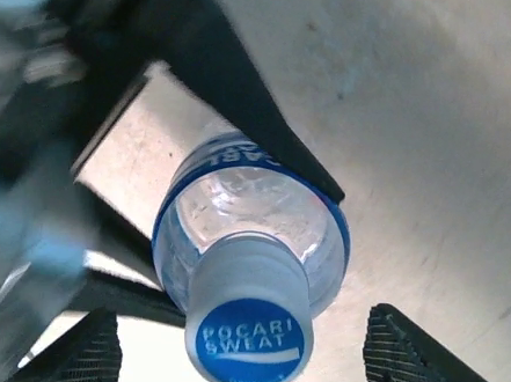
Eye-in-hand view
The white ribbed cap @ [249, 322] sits 10.4 centimeters from the camera.
